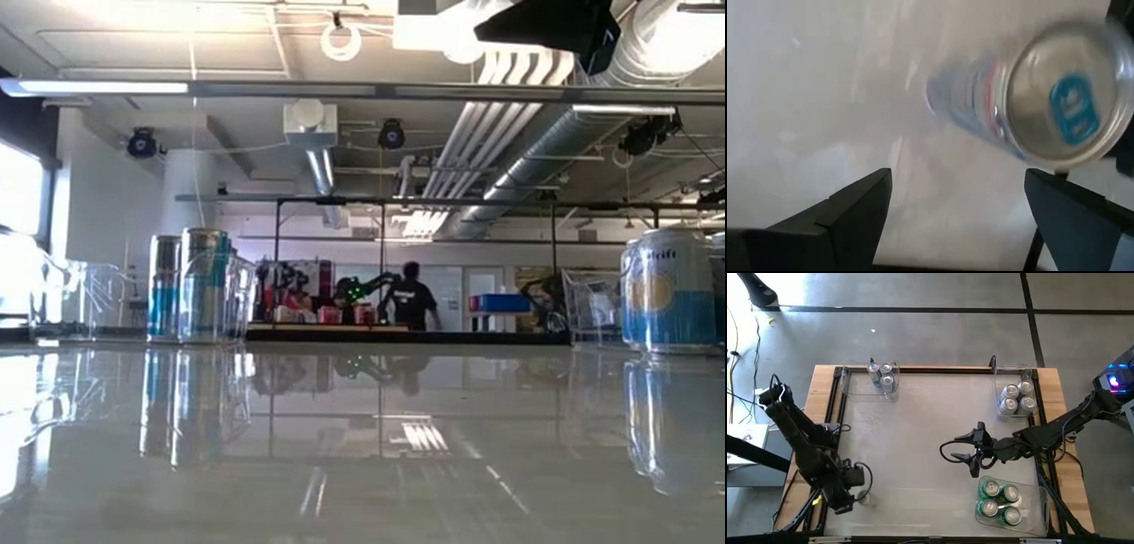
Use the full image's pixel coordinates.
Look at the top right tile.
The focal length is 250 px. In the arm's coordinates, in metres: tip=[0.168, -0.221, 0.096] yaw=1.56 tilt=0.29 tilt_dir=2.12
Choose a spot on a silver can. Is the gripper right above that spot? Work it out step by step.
Silver can: pixel (1051, 95)
Where the gripper would land: (922, 137)
Gap right in the picture ~ 0.018 m
Gap up in the picture ~ 0.038 m
Picture right, in the arm's axes = (cos(yaw), sin(yaw)) = (cos(1.56), sin(1.56)) = (0.011, 1.000)
Picture up, in the arm's axes = (-sin(yaw), cos(yaw)) = (-1.000, 0.011)
Move = gap right * picture right + gap up * picture up = 0.018 * (0.011, 1.000) + 0.038 * (-1.000, 0.011) = (-0.038, 0.018) m
Target = tip + move = (0.168, -0.221) + (-0.038, 0.018) = (0.130, -0.203) m
Distance to move = sqrt((-0.038)**2 + 0.018**2) = 0.042 m
Lined up (within 0.02 m)? 0.042 >= 0.02, so no
